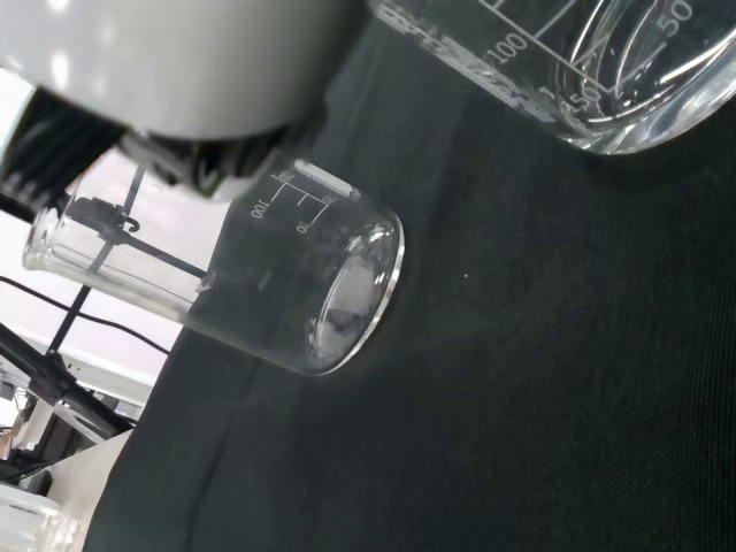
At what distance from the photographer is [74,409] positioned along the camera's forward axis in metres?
0.627

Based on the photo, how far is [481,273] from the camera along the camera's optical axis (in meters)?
0.170

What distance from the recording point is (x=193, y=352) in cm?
43.6

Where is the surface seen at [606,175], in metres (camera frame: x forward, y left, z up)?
(0.143, -0.048, 0.021)

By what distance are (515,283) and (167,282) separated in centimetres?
10.3

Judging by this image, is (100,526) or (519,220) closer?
(519,220)

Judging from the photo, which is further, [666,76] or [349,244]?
[349,244]

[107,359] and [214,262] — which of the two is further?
[107,359]

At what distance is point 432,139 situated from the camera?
0.238m

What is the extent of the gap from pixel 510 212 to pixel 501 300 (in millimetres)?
26

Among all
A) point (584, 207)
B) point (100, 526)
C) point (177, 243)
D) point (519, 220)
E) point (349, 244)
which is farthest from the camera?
point (100, 526)

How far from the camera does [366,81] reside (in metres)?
0.358

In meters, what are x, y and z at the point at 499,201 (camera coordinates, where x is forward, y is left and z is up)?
(0.177, -0.033, 0.019)

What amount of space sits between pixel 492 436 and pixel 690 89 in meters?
0.072

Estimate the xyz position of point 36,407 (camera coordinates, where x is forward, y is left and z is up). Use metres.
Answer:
(3.007, 1.418, -0.552)

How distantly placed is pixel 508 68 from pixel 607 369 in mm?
55

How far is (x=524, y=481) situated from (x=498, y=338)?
3.5 centimetres

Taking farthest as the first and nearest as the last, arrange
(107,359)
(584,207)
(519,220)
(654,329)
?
(107,359)
(519,220)
(584,207)
(654,329)

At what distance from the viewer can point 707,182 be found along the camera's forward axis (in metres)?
0.117

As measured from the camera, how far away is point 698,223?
4.53 inches

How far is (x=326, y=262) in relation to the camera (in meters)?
0.235

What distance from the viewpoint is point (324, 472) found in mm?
197
